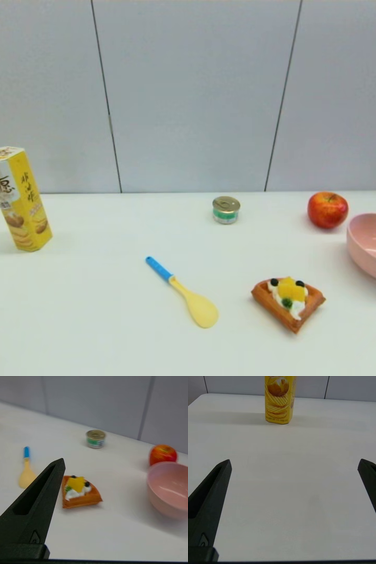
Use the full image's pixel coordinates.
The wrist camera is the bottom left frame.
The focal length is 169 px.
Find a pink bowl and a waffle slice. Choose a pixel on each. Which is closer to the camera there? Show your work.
Pink bowl: pixel (175, 491), depth ≈ 44.1 cm
Waffle slice: pixel (80, 492), depth ≈ 37.3 cm
Comparison: 37.3 < 44.1
Answer: waffle slice
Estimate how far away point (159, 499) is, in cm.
34.9
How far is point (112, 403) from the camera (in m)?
0.60
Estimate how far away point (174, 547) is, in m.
0.34
